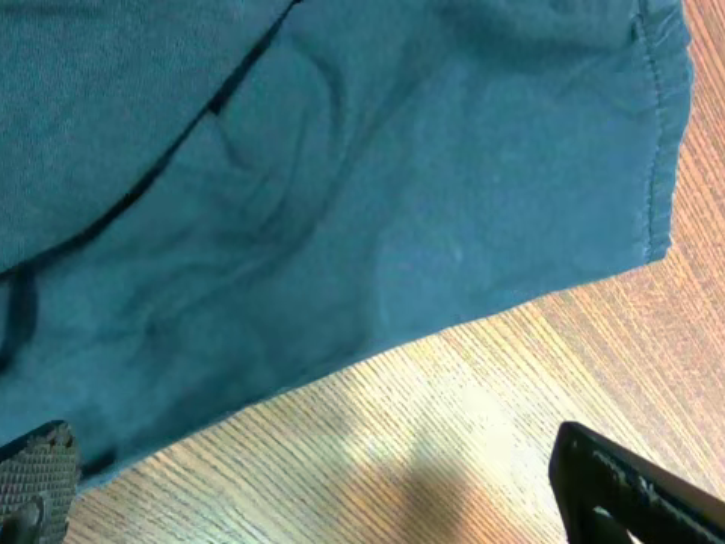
How far is the navy garment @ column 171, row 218 from where the fingertips are?
=> around 5.8 centimetres
sideways offset the stitched hem vs gripper
=> right by 11.9 centimetres
In the approach direction, what's the distance between the fingertips and the stitched hem?
=> around 11.7 centimetres
